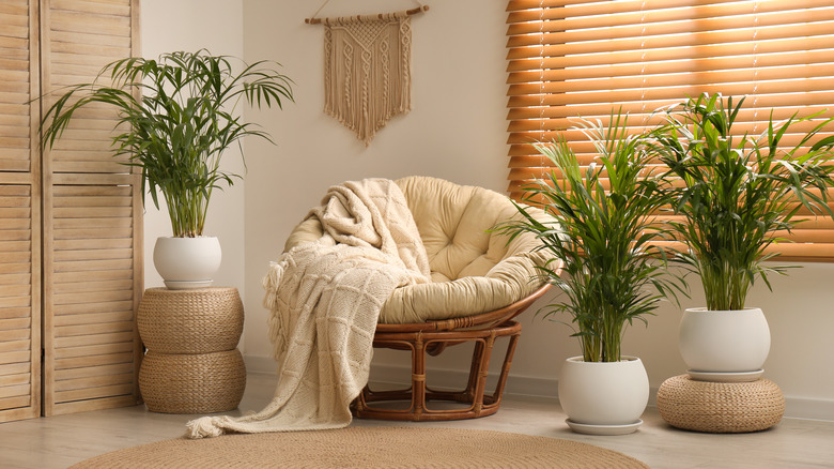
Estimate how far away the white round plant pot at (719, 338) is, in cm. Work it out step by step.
Edges: (678, 342), (771, 342)
Real size: about 32.5 cm
Apparent size = 771 - 678 = 93 px
Focal length: about 960 px
Depth = focal length * real size / apparent size = 960 * 32.5 / 93 = 335.5 cm
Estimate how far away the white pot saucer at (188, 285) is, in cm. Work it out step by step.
Edges: (164, 285), (212, 284)
Real size: about 19.7 cm
Apparent size = sqrt((212 - 164)^2 + (285 - 284)^2) = 48 px
Depth = focal length * real size / apparent size = 960 * 19.7 / 48 = 394.0 cm
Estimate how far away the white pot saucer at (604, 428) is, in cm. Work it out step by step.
Edges: (564, 422), (643, 423)
Real size: about 26.9 cm
Apparent size = sqrt((643 - 564)^2 + (423 - 422)^2) = 79 px
Depth = focal length * real size / apparent size = 960 * 26.9 / 79 = 326.9 cm
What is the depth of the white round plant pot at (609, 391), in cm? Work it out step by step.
Edges: (557, 393), (649, 393)
Real size: about 31.5 cm
Apparent size = 649 - 557 = 92 px
Depth = focal length * real size / apparent size = 960 * 31.5 / 92 = 328.7 cm
